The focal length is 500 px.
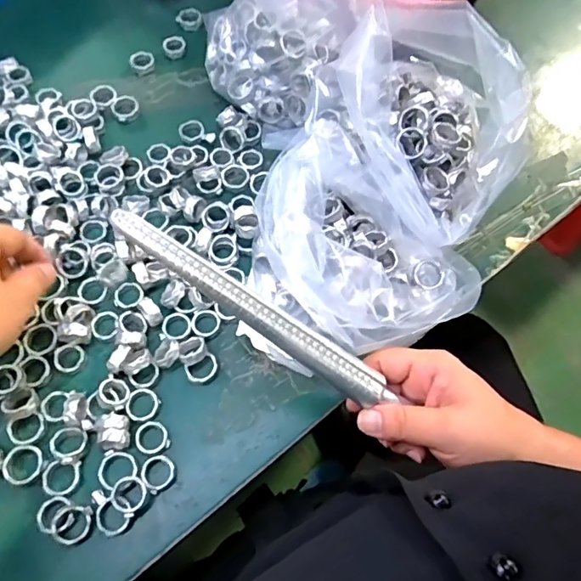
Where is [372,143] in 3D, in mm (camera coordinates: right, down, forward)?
(55, -99, 335)

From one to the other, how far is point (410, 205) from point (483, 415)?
141 millimetres

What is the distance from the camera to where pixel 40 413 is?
32.5cm

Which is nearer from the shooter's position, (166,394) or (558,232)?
(166,394)

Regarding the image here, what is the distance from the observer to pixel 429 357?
31.2cm

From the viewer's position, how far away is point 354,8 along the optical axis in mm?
350

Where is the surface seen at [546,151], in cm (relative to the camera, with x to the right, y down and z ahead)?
(23.2, -12.6, 44.9)

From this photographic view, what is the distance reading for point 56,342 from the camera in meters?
0.348

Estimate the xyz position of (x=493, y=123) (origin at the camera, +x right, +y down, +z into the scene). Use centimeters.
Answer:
(14.5, -11.9, 35.4)

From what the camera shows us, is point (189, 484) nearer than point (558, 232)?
Yes

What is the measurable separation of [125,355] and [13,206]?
152mm

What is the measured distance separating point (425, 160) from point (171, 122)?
228mm

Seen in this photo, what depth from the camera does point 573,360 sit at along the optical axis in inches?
45.29

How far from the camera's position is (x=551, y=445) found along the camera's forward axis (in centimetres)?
29.8

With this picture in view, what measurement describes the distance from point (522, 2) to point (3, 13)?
54.8 cm

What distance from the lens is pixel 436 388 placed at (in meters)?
0.302

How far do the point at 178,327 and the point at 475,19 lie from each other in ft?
0.957

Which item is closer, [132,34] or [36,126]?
[36,126]

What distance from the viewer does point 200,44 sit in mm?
476

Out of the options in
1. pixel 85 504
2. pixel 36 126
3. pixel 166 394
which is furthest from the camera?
pixel 36 126

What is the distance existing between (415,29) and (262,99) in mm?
136

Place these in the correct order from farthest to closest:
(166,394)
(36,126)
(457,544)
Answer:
(36,126), (166,394), (457,544)

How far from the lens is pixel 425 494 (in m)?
0.223
